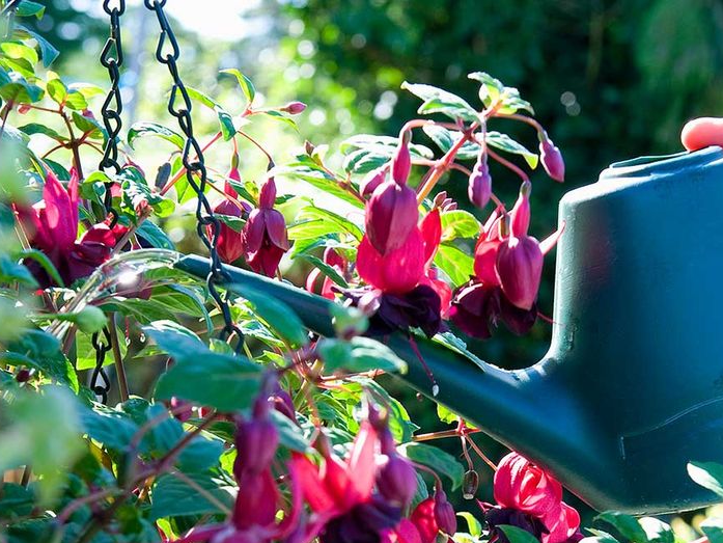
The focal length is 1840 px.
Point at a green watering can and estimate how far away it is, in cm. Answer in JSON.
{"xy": [652, 350], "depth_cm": 93.8}
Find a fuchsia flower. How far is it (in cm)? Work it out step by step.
Location: (400, 256)
Endpoints: (401, 141), (405, 330)
Size in pixels = sqrt((405 - 401)^2 + (330 - 141)^2) = 189 px
Actual size ≈ 8.4 cm
Depth = focal length * actual size / size in pixels = 1840 * 8.4 / 189 = 81.8 cm
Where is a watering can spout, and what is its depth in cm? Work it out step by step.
Location: (420, 362)
Endpoints: (187, 255), (543, 424)
Size in pixels = sqrt((543 - 187)^2 + (424 - 255)^2) = 394 px
Actual size ≈ 19.2 cm
Depth = focal length * actual size / size in pixels = 1840 * 19.2 / 394 = 89.7 cm
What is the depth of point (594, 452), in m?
0.934
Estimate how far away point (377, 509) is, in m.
0.712
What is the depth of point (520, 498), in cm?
93.1
